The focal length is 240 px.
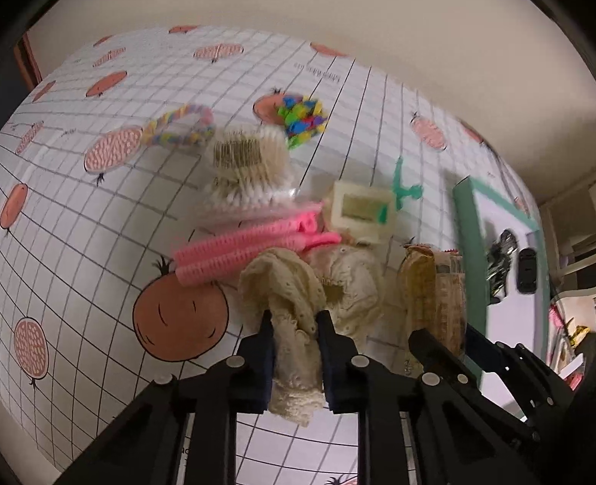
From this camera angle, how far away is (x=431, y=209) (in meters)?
0.215

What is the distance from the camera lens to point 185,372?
125 mm

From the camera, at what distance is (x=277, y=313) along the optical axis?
0.106 m

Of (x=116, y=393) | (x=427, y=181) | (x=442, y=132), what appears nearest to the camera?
(x=116, y=393)

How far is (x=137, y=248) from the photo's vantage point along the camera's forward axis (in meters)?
0.145

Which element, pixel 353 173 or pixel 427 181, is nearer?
pixel 353 173

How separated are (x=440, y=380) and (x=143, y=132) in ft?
0.932

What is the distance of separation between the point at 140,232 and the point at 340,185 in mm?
152

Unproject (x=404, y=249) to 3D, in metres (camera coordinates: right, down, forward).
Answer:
(0.093, 0.005, 0.190)

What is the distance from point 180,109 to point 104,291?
7.25 inches

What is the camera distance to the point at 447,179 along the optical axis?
0.788 ft

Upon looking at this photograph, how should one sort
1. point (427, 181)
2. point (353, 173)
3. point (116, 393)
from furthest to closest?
1. point (427, 181)
2. point (353, 173)
3. point (116, 393)

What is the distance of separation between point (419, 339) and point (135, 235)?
0.684ft

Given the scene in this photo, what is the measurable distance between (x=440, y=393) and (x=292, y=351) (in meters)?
0.062

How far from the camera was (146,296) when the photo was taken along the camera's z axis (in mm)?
136

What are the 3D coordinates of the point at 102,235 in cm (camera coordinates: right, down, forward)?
(-15.6, -0.8, 14.1)

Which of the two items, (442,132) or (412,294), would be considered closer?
(412,294)

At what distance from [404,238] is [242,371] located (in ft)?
0.571

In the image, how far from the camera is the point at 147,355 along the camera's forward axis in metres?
0.122

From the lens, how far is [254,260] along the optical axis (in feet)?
0.382

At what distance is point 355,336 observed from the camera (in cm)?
13.6

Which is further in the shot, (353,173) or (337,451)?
(353,173)

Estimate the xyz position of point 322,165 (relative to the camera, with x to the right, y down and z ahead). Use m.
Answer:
(0.022, -0.069, 0.201)
